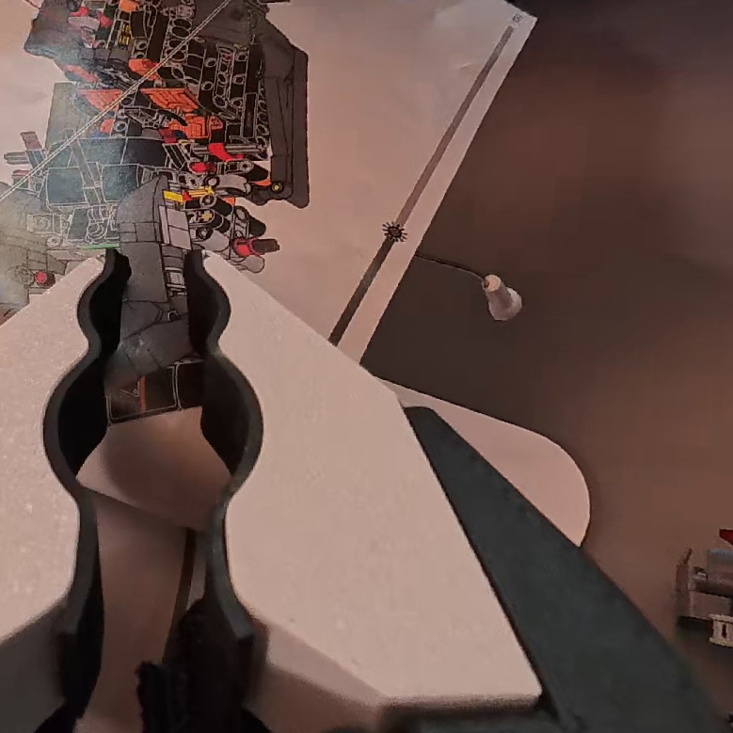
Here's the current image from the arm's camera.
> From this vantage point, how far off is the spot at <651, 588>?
30.7 centimeters from the camera.
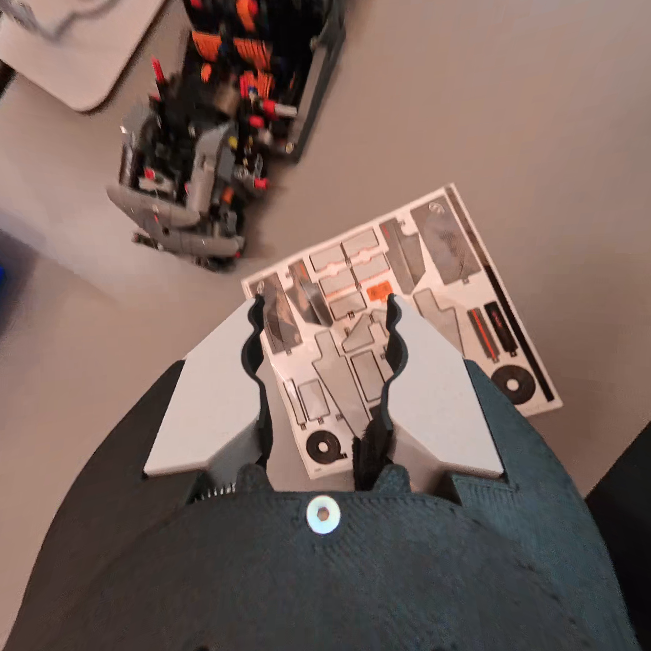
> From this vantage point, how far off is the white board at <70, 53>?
24.8 centimeters from the camera.
